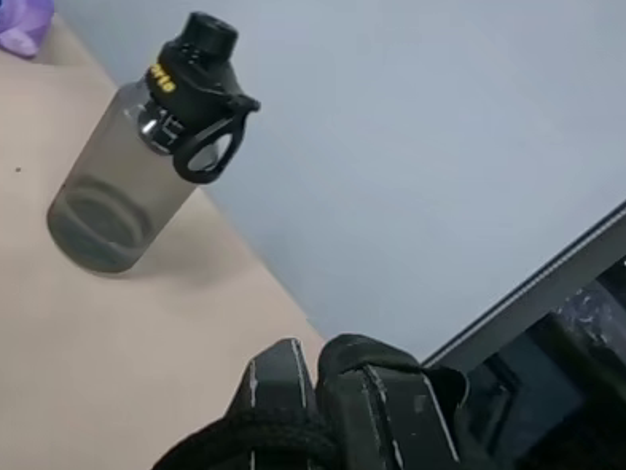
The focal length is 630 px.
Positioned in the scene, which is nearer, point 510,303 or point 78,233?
point 78,233

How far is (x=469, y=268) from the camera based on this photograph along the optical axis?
0.741 metres

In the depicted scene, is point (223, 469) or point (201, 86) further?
point (201, 86)

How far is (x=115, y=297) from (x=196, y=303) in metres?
0.084

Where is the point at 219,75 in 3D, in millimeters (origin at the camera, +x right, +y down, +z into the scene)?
(-62, -103, 412)

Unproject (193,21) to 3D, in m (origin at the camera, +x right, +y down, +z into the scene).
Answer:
(-0.077, -0.137, 0.407)

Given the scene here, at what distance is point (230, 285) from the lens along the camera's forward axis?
0.588 meters

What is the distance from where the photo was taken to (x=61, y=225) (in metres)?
0.454

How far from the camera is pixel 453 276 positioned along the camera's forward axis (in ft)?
2.452

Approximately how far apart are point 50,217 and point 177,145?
0.131m

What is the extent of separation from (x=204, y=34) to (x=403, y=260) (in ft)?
1.400

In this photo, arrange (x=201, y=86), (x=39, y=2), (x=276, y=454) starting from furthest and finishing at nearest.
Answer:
1. (x=39, y=2)
2. (x=201, y=86)
3. (x=276, y=454)

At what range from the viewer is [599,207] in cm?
69.1

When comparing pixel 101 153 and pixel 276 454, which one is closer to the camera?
pixel 276 454

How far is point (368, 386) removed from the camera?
0.250 feet

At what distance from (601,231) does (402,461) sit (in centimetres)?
69.7

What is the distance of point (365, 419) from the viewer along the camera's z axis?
0.231 ft

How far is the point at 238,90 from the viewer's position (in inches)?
16.66

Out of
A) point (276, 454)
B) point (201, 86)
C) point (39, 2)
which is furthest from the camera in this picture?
point (39, 2)

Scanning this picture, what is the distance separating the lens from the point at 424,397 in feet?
0.243

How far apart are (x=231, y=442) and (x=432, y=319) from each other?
716mm

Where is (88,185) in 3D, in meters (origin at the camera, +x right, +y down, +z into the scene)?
(-0.162, -0.036, 0.439)

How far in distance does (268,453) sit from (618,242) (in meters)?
0.710
